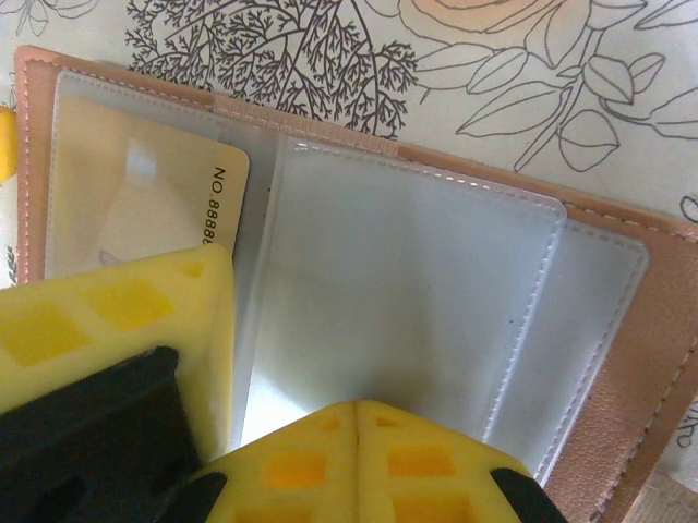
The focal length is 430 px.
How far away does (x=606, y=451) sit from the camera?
7.6 cm

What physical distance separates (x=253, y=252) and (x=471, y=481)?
2.55 inches

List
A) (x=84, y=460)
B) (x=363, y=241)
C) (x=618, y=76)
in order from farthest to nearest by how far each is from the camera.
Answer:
(x=363, y=241), (x=618, y=76), (x=84, y=460)

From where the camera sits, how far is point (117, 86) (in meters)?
0.110

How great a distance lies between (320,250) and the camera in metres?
0.092

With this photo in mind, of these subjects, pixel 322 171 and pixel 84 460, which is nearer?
pixel 84 460

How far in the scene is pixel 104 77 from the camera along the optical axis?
0.368ft

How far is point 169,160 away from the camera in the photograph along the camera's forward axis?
4.08 inches

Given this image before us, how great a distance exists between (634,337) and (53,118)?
15.1 centimetres

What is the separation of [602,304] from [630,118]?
3.1 centimetres

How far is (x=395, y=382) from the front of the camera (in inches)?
3.56

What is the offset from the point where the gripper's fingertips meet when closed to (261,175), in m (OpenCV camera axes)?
(-0.021, -0.055, 0.002)

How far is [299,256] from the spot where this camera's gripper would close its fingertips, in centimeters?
3.9

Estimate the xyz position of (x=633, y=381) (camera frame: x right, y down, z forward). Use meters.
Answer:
(0.048, 0.021, 0.072)

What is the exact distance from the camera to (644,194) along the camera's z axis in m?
0.068

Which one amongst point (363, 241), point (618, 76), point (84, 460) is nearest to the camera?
point (84, 460)

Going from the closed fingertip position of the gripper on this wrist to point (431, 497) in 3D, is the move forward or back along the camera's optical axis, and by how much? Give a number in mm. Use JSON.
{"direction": "back", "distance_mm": 35}

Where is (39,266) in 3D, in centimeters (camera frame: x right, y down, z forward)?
(-9.9, 0.2, 13.3)

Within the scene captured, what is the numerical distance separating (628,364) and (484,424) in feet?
0.093

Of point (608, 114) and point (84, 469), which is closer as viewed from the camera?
point (84, 469)

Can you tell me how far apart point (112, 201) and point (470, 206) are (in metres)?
0.093

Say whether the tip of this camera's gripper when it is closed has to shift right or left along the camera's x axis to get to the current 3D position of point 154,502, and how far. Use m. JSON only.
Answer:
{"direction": "left", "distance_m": 0.027}

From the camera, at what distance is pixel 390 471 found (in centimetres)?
6.7

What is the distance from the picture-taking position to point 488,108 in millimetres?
76

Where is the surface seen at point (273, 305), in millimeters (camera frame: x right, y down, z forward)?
(-18, 10, 100)

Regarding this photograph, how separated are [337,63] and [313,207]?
0.098ft
